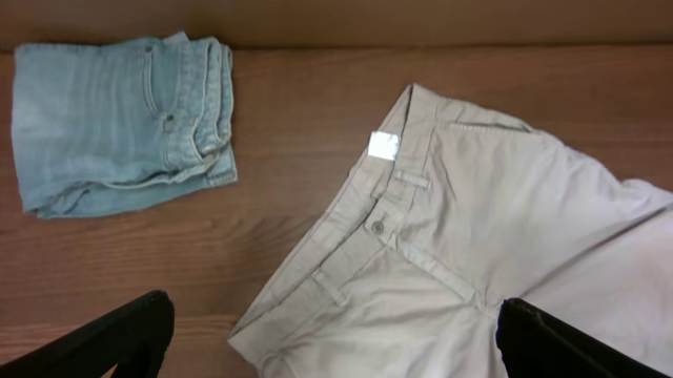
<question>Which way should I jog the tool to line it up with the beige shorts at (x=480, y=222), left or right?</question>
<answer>right</answer>
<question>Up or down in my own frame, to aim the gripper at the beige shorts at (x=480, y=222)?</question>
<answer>down</answer>
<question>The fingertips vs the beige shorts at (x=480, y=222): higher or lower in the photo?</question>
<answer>lower</answer>
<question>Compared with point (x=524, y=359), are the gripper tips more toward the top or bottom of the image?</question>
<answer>top</answer>
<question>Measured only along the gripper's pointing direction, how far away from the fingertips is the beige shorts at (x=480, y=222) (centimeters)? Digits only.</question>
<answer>34.4</answer>
